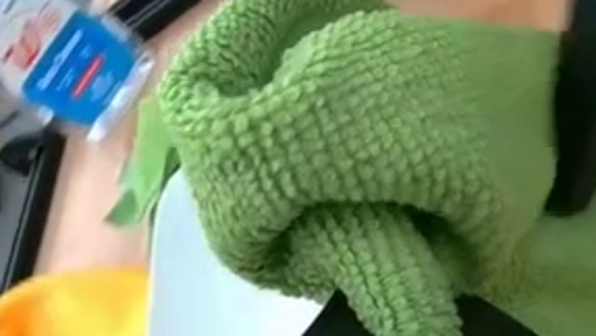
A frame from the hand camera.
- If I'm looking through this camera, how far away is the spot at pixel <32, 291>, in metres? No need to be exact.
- Approximately 0.47 m.
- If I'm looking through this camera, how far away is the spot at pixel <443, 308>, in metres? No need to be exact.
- 0.08 m or so.
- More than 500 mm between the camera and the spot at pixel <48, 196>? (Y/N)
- Y
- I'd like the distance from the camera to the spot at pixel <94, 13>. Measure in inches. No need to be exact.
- The spot at pixel <94, 13> sits about 24 in away.
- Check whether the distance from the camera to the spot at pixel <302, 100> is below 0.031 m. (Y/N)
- N
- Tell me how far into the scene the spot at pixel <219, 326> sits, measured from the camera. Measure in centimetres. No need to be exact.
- The depth is 36 cm.
